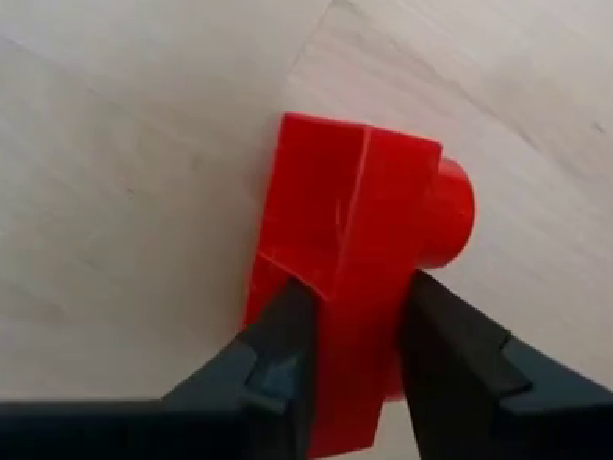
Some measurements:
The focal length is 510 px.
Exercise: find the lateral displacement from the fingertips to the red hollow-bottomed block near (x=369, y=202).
Right by 2mm
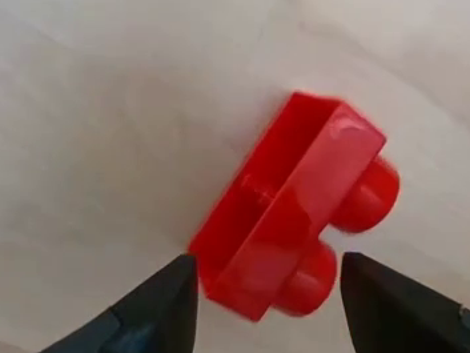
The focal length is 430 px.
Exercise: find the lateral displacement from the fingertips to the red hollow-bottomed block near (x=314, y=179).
Right by 14mm
